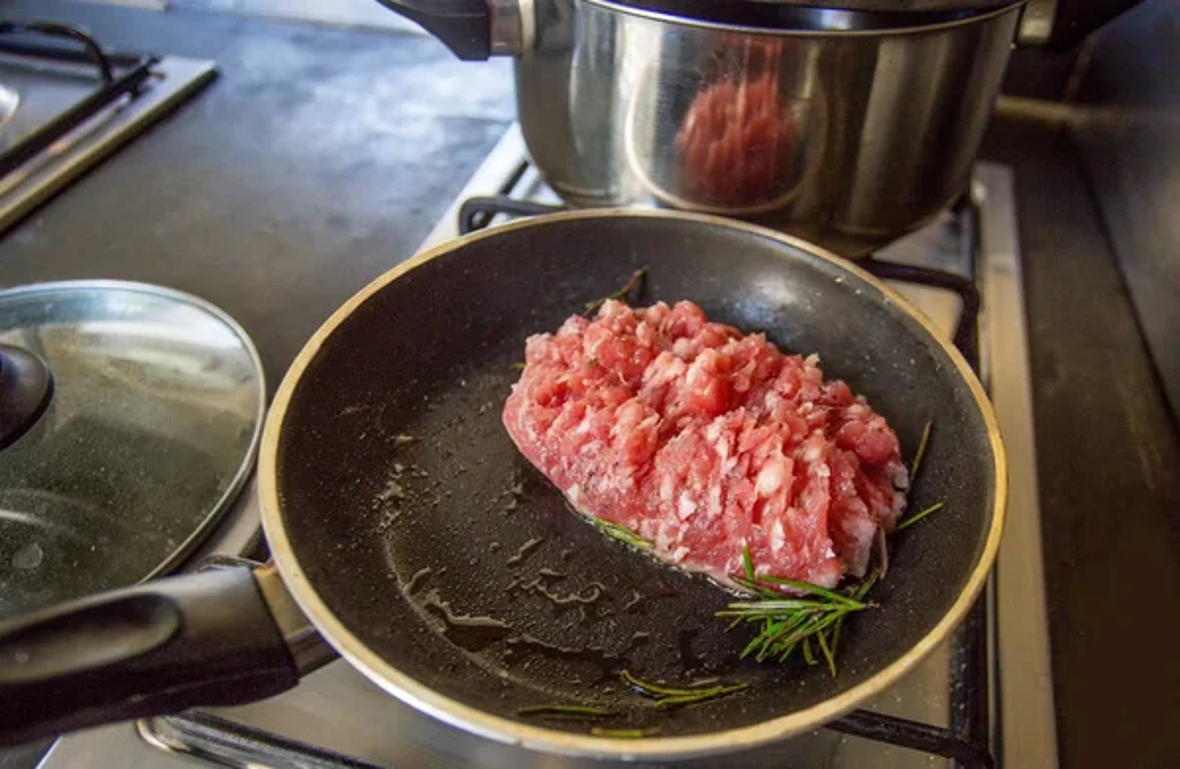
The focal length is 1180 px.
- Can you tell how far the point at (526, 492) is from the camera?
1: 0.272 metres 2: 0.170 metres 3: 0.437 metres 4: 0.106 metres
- 3
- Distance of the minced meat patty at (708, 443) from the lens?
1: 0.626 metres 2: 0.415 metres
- 2
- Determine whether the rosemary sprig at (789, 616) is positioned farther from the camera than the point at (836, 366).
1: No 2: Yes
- 1
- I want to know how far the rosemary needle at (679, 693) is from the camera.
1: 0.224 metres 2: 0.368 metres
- 2
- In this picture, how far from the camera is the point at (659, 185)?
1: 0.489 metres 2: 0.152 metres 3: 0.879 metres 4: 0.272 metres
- 1
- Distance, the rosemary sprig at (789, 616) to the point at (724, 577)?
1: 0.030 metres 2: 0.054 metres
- 1
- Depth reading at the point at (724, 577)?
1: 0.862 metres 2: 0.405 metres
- 2
